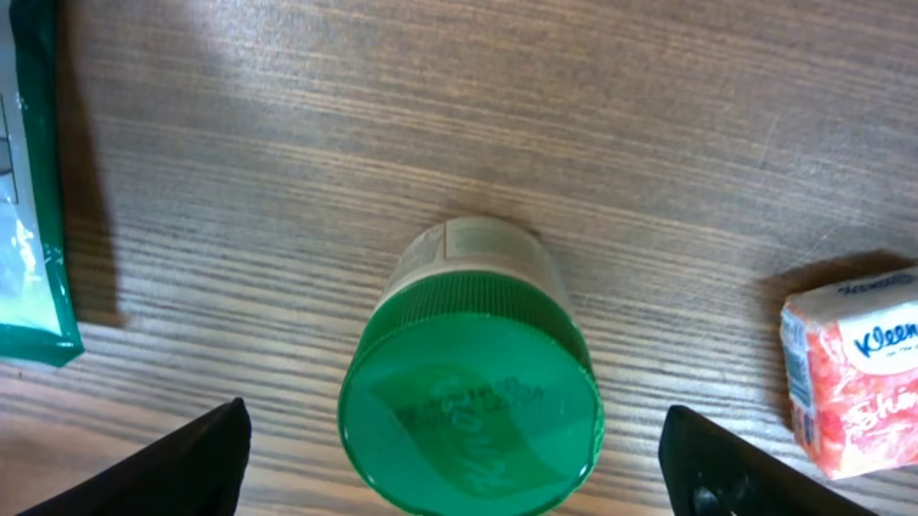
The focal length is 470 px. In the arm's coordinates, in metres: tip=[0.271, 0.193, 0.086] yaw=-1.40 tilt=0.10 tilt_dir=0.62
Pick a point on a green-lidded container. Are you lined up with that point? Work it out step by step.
Green-lidded container: pixel (474, 422)
Where the gripper would land: (456, 387)
Offset right in the image: about 0.004 m
Offset up in the image: about -0.010 m
Image right, in the arm's axes = (cos(yaw), sin(yaw)) = (cos(-1.40), sin(-1.40)) = (0.170, -0.985)
Image up, in the arm's axes = (-sin(yaw), cos(yaw)) = (0.985, 0.170)
Move = offset right * image right + offset up * image up = 0.004 * (0.170, -0.985) + (-0.010) * (0.985, 0.170) = (-0.009, -0.006) m
New position = tip + move = (0.271, 0.193) + (-0.009, -0.006) = (0.262, 0.187) m
Distance to move = sqrt((-0.009)^2 + (-0.006)^2) = 0.011 m
Lined up (within 0.02 m)? 0.011 < 0.02, so yes
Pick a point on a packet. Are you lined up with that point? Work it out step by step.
Packet: pixel (849, 321)
Where the gripper would land: (456, 387)
Offset right in the image: about 0.134 m
Offset up in the image: about -0.010 m, after correcting for the viewing angle (in raw pixels, the point is above the landing spot)
Image right, in the arm's axes = (cos(yaw), sin(yaw)) = (cos(-1.40), sin(-1.40)) = (0.170, -0.985)
Image up, in the arm's axes = (-sin(yaw), cos(yaw)) = (0.985, 0.170)
Move = offset right * image right + offset up * image up = 0.134 * (0.170, -0.985) + (-0.010) * (0.985, 0.170) = (0.013, -0.134) m
New position = tip + move = (0.271, 0.193) + (0.013, -0.134) = (0.284, 0.059) m
Distance to move = sqrt(0.013^2 + (-0.134)^2) = 0.135 m
Lined up (within 0.02 m)? 0.135 >= 0.02, so no
